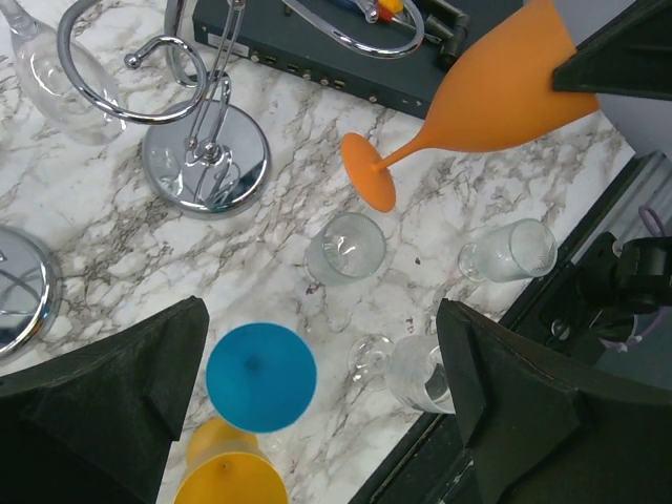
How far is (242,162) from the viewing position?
1.595 feet

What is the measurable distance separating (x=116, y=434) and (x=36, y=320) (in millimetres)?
397

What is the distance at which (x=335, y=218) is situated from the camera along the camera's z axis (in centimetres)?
40.6

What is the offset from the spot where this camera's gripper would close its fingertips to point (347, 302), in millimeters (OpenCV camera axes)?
(16, 38, 363)

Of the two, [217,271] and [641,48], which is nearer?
[641,48]

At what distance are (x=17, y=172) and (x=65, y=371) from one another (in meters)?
0.471

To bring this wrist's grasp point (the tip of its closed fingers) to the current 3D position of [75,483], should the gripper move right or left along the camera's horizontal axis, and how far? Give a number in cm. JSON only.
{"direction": "left", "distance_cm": 4.4}

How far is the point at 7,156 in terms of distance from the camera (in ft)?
1.430

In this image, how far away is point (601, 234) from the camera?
64.0 centimetres

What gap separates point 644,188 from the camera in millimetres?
689

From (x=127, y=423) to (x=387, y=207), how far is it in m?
0.279

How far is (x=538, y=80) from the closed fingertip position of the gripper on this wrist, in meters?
0.201

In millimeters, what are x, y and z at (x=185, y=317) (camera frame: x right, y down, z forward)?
(-50, 20, 133)

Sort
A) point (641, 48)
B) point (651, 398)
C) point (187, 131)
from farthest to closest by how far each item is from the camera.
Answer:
1. point (187, 131)
2. point (641, 48)
3. point (651, 398)

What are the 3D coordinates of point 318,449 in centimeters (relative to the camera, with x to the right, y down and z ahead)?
(-2.4, 22.2, 47.1)

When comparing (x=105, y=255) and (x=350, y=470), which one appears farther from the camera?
(x=350, y=470)

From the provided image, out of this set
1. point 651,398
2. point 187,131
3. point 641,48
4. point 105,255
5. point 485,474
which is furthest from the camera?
point 187,131

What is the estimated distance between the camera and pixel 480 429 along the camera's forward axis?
0.367 ft

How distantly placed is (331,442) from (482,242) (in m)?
0.302

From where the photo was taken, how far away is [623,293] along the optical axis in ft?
1.684

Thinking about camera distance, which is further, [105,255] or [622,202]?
[622,202]

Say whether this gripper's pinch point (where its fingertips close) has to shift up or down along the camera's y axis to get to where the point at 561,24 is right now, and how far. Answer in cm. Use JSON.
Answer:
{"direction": "up", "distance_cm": 15.0}

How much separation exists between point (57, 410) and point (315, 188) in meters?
0.469

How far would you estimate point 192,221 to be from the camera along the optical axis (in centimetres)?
47.8

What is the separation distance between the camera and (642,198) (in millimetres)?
683

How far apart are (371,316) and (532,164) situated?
0.360 meters

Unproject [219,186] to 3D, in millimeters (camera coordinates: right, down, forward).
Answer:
(-138, -82, 474)
